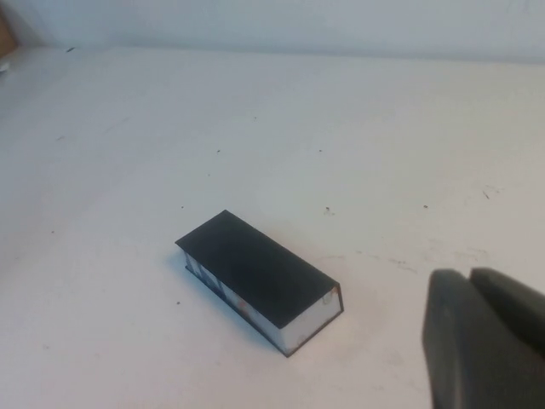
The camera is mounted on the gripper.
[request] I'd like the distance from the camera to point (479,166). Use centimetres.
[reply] 58.6 centimetres, roughly.
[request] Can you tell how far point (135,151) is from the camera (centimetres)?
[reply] The depth is 78.2 centimetres.
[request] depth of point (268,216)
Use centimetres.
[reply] Somewhere near 59.0 centimetres.
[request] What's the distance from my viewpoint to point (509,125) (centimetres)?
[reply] It's about 63.2 centimetres away.
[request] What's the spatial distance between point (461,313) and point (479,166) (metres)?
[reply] Around 0.536 metres.
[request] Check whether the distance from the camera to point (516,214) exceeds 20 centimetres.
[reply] yes
